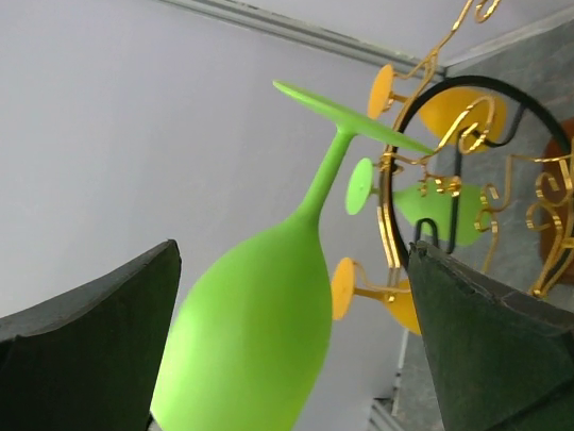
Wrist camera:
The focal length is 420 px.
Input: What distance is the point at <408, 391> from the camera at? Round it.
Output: The point at <408, 391> sits about 79 centimeters away.
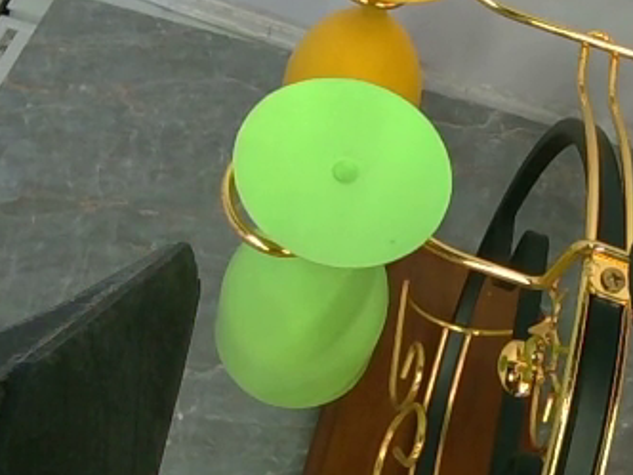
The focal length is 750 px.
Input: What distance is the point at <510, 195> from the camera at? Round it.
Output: The point at <510, 195> sits about 42 centimeters away.
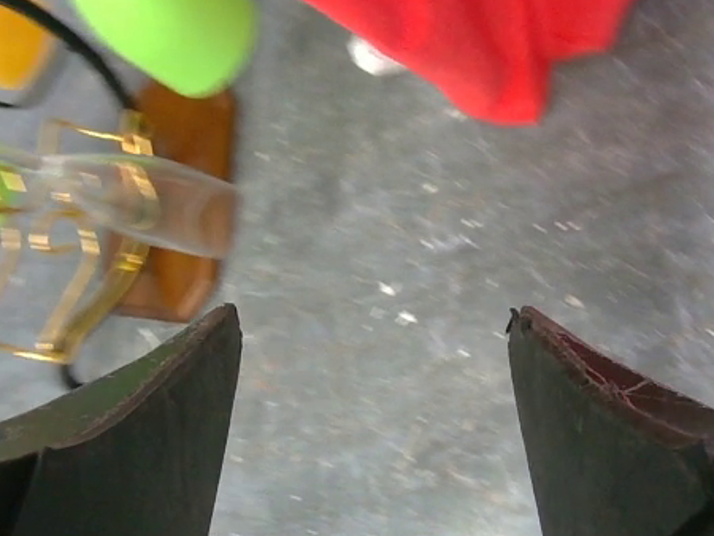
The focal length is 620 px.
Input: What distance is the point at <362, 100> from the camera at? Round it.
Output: The point at <362, 100> sits about 46 centimeters away.
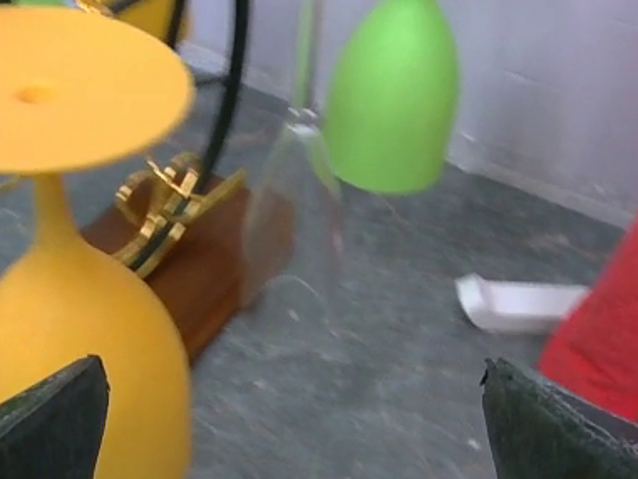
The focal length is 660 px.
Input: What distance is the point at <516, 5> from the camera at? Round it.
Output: The point at <516, 5> sits about 50 centimeters away.
